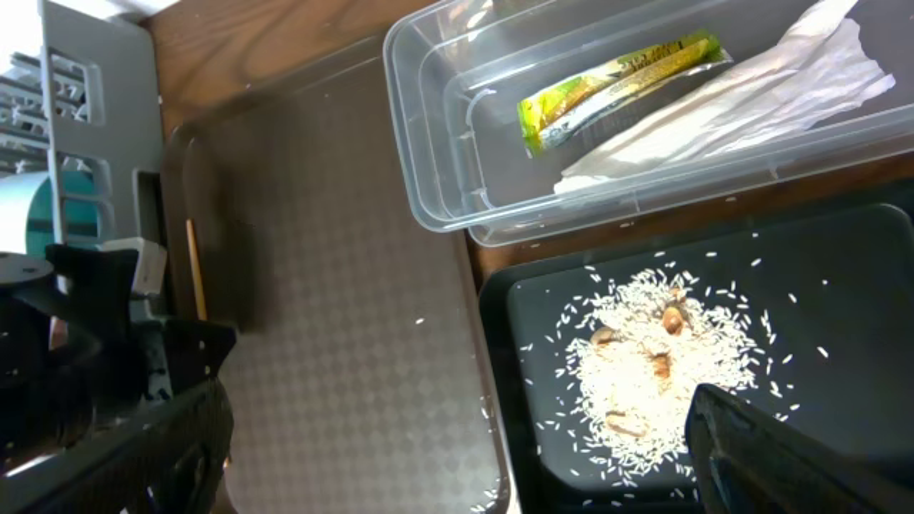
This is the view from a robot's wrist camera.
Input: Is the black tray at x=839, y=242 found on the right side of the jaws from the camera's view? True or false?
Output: true
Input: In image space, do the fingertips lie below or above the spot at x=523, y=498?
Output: above
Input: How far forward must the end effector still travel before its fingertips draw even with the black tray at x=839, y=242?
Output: roughly 18.5 centimetres
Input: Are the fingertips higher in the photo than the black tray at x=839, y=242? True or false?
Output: false
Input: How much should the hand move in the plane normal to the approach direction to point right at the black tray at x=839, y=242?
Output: right: 23.2 centimetres; down: 3.7 centimetres
